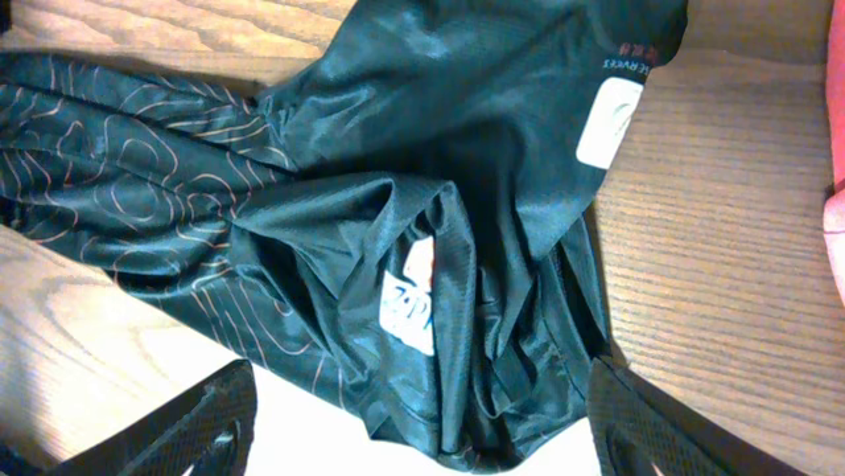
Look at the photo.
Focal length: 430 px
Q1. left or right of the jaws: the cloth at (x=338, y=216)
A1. left

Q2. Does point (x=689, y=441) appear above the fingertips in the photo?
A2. no

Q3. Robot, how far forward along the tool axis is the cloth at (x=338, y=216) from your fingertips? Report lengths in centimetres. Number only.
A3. 13.0

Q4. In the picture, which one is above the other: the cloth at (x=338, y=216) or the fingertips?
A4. the cloth at (x=338, y=216)

